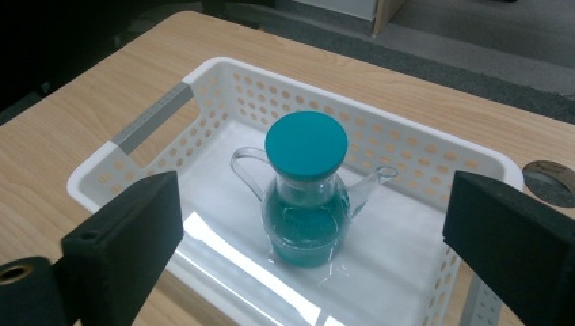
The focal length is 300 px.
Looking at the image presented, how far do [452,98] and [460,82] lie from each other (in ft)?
3.55

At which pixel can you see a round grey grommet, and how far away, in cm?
(551, 182), 26.9 cm

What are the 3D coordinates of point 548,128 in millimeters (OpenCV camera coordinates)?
(267, -35, 298)

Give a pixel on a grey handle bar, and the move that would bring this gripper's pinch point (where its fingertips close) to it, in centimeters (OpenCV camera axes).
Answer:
(149, 117), offset (-12.0, -4.3, 12.7)

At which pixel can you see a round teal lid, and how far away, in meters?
(305,144), 0.155 meters

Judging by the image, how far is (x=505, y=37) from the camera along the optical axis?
4.558 feet

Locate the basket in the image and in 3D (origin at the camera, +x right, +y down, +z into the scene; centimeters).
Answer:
[419,136], at (9.7, -1.9, 21.5)

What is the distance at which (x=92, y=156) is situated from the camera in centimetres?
21.8

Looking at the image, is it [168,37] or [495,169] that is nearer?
[495,169]

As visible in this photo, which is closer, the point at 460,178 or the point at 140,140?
the point at 460,178

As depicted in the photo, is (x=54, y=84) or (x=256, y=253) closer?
(x=256, y=253)

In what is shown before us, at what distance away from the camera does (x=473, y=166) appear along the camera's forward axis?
0.21 meters

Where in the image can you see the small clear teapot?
(307,200)

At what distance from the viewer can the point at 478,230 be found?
0.08m

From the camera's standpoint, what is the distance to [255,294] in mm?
223

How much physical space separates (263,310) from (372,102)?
243 millimetres

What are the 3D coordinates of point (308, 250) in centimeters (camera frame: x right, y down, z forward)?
(1.5, 6.0, 20.3)

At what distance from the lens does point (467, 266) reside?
8.80 inches

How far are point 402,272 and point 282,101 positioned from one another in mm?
174

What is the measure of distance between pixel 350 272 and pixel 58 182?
0.981 ft

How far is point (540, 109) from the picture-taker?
1115 millimetres

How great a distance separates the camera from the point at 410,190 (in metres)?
0.26
